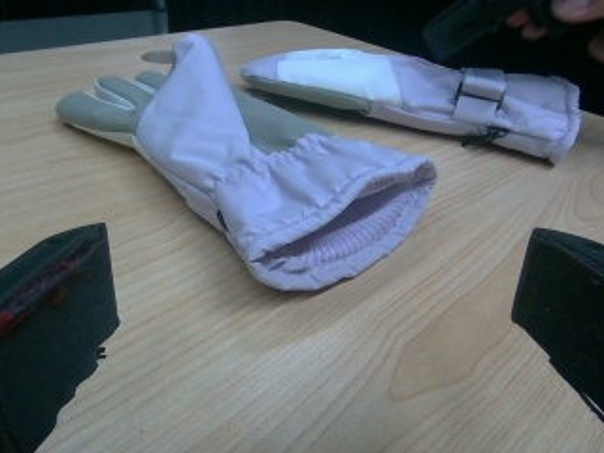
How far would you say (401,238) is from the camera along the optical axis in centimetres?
20.5

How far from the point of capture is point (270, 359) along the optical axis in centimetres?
14.7

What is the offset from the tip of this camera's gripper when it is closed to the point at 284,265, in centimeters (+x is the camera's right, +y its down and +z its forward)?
(-1.0, 0.9, 5.3)

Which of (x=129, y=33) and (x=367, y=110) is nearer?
(x=367, y=110)

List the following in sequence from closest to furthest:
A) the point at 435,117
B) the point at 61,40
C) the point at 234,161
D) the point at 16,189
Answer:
1. the point at 234,161
2. the point at 16,189
3. the point at 435,117
4. the point at 61,40

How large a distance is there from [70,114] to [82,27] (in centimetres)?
149.4

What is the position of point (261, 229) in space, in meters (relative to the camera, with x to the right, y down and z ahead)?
(-0.016, 0.001, 0.160)

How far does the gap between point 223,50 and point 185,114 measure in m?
0.282

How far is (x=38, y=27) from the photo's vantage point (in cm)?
134.8

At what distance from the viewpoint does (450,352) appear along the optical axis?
15.9 cm

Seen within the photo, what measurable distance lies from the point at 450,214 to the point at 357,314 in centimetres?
9.9

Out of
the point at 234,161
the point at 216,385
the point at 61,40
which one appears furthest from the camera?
the point at 61,40

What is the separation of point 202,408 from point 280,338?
0.038 meters

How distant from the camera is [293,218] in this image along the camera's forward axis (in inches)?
6.59

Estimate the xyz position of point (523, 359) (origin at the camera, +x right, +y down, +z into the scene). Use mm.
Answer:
(84, 51, 160)

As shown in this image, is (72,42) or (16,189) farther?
(72,42)

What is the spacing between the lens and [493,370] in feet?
0.507

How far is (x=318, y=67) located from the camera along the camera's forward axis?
0.310m

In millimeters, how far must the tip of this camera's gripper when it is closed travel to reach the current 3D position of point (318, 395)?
56

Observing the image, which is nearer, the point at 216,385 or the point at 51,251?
the point at 51,251

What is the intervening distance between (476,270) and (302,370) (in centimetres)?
10.2

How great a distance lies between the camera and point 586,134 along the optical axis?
34.1 cm

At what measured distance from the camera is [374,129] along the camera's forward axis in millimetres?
315

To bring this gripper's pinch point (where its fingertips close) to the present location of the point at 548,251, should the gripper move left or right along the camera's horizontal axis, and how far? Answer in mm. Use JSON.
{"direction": "right", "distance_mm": 45}

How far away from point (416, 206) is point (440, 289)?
0.156ft

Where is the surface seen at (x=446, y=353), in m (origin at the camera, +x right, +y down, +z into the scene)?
(0.054, 0.048, 0.158)

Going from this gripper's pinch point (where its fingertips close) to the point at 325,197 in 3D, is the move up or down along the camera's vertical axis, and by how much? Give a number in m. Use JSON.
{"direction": "up", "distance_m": 0.019}
